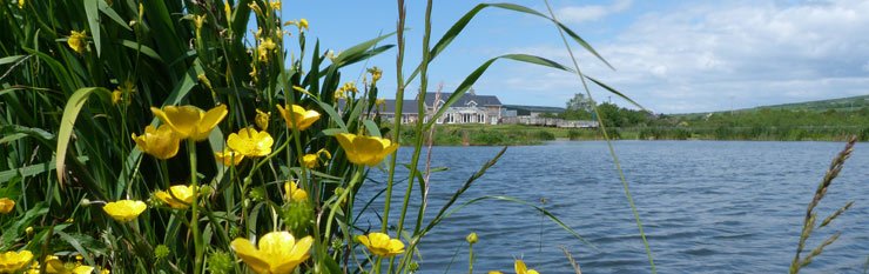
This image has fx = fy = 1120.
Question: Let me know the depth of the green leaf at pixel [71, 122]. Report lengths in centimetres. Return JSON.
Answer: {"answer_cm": 74.8}

